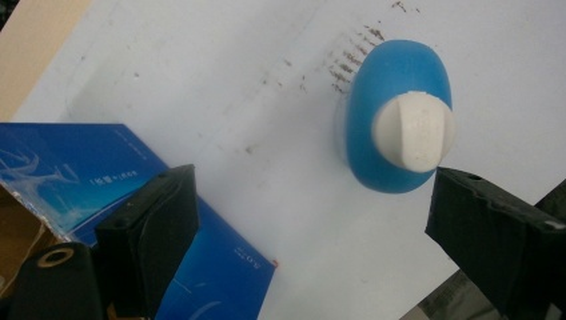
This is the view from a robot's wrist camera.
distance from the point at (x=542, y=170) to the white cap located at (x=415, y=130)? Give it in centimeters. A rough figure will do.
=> 28 centimetres.
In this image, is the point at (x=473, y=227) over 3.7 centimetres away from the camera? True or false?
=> True.
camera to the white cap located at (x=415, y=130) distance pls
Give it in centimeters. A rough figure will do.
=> 11 centimetres.
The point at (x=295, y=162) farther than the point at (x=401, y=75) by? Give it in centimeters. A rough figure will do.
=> 18 centimetres.
